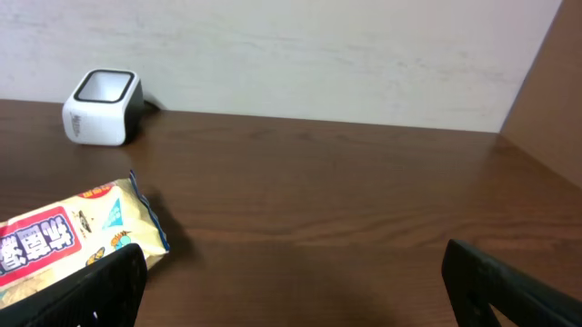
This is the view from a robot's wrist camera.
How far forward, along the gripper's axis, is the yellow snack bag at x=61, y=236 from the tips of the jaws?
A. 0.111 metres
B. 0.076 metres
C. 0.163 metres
A. 0.111 metres
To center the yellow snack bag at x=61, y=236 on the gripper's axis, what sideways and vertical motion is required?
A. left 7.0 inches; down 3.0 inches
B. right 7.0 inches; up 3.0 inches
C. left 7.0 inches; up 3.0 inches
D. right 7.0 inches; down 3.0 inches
A. left 7.0 inches; down 3.0 inches
